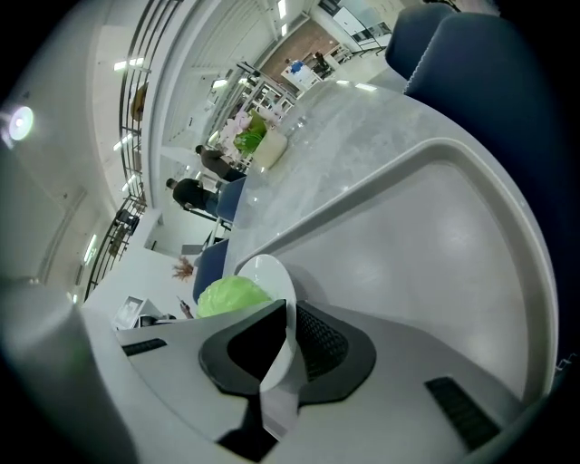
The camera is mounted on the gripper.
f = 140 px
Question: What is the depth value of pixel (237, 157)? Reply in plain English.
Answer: Measured from the camera, pixel (237, 157) is 37.7 cm away.

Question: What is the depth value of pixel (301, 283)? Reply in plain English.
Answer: Measured from the camera, pixel (301, 283) is 15.6 cm away.

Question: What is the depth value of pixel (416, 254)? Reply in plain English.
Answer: Measured from the camera, pixel (416, 254) is 7.4 cm away.

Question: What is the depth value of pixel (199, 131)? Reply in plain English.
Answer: Measured from the camera, pixel (199, 131) is 182.9 cm away.

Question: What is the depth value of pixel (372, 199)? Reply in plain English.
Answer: Measured from the camera, pixel (372, 199) is 11.2 cm away.

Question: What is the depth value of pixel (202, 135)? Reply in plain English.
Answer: Measured from the camera, pixel (202, 135) is 196.7 cm away.

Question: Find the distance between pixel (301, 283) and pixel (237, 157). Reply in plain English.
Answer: In the real scene, pixel (301, 283) and pixel (237, 157) are separated by 41.3 cm, point to point.

